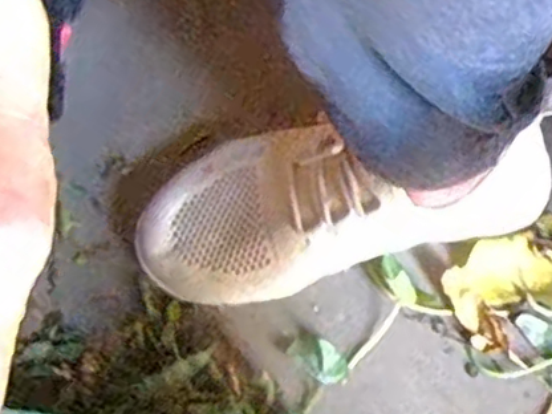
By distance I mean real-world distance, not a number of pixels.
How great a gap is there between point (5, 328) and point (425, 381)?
0.272 meters

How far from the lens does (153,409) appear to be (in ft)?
1.335

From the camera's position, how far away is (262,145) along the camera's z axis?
469mm

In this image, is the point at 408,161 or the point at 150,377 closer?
the point at 408,161

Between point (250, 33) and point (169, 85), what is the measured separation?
6.3 cm

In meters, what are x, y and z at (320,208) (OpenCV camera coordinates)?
(0.023, 0.001, 0.414)

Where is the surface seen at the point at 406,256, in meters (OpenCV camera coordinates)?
(0.074, 0.028, 0.450)

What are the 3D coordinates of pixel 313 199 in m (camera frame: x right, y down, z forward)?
(0.020, -0.004, 0.417)

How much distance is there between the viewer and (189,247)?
43.7 cm

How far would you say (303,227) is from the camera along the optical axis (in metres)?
0.417

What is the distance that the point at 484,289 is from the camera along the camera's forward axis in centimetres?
45.7

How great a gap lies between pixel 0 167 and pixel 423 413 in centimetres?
28.2

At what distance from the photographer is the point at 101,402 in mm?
409

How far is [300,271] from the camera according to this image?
1.412 feet

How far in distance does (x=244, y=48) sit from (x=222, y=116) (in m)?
0.046

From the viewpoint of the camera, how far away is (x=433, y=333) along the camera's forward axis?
1.470ft

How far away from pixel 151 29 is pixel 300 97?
0.105m

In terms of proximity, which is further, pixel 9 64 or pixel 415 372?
pixel 415 372

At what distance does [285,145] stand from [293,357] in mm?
122

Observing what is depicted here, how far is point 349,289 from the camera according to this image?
0.459 m

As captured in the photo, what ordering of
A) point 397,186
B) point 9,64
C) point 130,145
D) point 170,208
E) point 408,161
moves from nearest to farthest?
point 9,64
point 408,161
point 397,186
point 170,208
point 130,145

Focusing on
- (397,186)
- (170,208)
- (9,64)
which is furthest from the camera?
(170,208)
